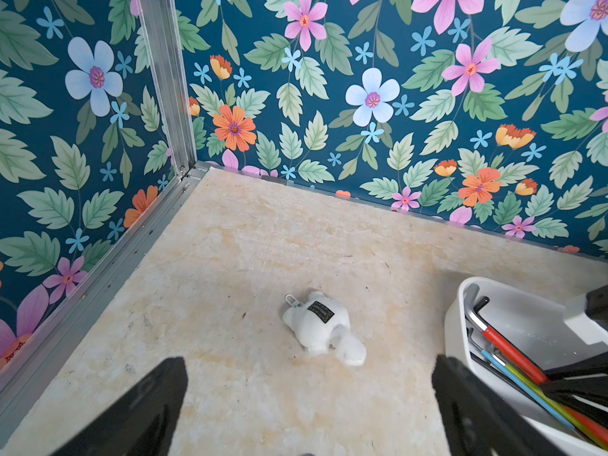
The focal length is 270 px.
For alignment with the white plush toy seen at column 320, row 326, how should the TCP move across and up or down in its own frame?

right: 0.3 cm, down: 15.3 cm

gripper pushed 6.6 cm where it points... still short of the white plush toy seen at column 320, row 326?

yes

